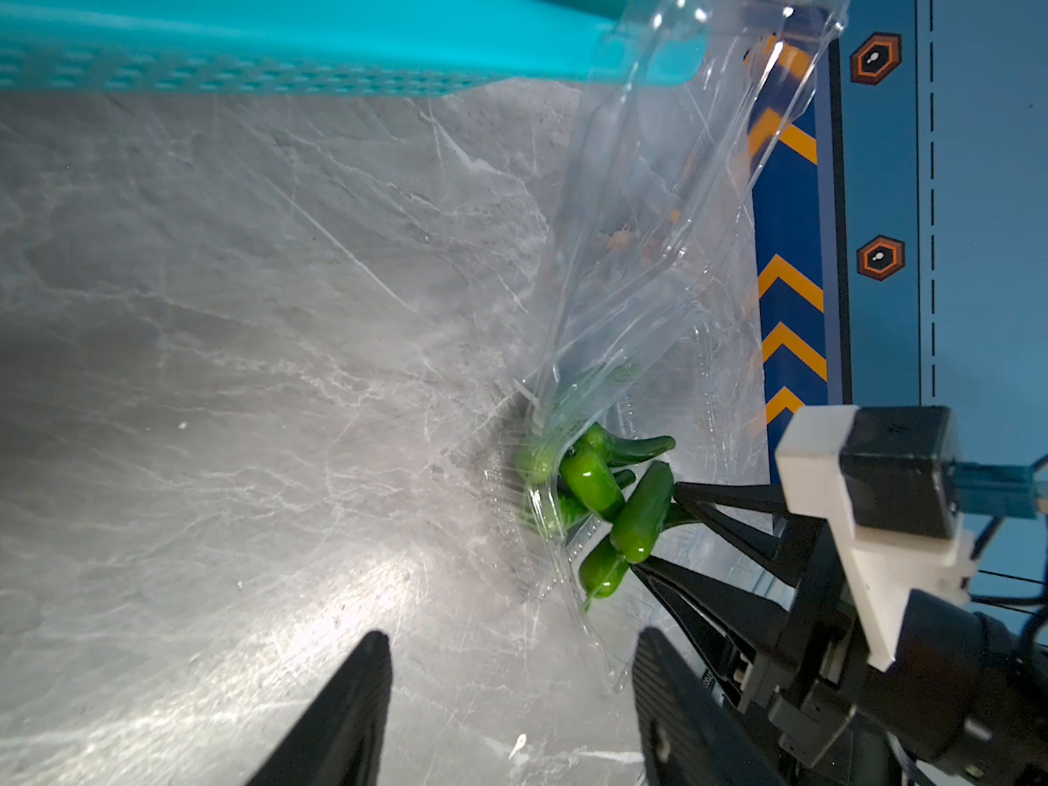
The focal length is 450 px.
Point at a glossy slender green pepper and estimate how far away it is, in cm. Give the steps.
Location: (605, 568)
Edges: (584, 589), (619, 554)
Span in pixels = √((619 − 584)² + (589 − 554)²) = 49 px
Physical span ≈ 2.8 cm
Distance from the camera = focal length × physical span / span in pixels = 450 × 2.8 / 49 = 25.7 cm
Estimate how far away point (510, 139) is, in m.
0.235
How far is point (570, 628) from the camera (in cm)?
27.7
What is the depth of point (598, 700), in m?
0.300
